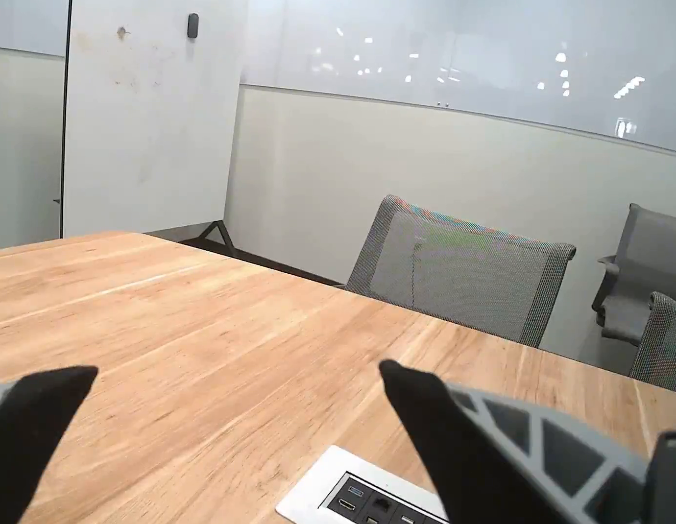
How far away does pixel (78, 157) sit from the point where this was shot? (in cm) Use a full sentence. Pixel (78, 157) appears at a camera distance of 197.2cm.
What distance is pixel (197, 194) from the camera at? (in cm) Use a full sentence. From where the picture was taken, pixel (197, 194) is about 277.7cm away.
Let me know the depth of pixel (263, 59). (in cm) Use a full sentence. From the lens, pixel (263, 59) is about 289.9cm away.
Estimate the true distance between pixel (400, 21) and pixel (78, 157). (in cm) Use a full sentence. The straight-line distance between pixel (400, 21) and pixel (78, 157) is 180.8cm.
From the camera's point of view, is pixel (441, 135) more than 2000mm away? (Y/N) Y
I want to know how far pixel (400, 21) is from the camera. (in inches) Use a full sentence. Pixel (400, 21) lies at roughly 99.4in from the camera.
